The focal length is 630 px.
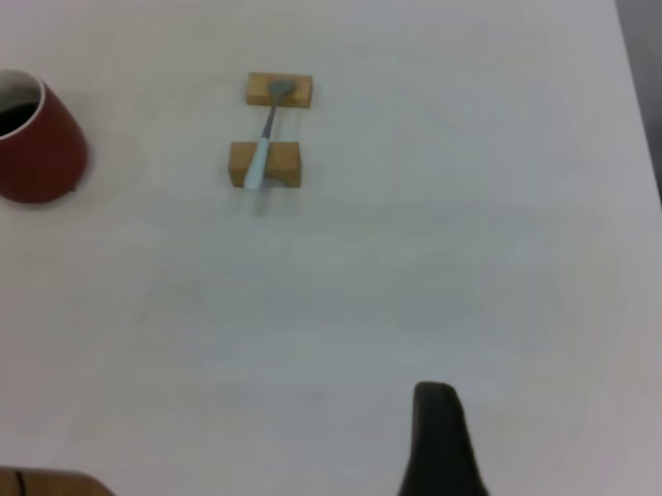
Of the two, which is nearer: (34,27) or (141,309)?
(141,309)

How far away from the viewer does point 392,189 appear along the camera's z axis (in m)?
0.554

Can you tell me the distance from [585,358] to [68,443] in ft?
1.262

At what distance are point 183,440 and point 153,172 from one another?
240 mm

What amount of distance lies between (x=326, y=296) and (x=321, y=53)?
267mm

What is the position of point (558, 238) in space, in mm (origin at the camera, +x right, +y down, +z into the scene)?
(195, -13, 530)

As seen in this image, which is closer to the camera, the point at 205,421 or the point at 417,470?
the point at 417,470

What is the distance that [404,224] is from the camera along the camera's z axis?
53.7 centimetres

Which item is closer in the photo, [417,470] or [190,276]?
[417,470]

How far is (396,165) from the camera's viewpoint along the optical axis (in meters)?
0.566

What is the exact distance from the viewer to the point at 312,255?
1.715 feet

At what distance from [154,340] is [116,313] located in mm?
40

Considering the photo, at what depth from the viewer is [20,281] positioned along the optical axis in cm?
51.1

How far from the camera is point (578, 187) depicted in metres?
0.555

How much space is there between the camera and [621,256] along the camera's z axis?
522 mm

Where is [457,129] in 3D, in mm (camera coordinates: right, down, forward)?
(123, -116, 586)

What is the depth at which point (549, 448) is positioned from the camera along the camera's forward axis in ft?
1.471
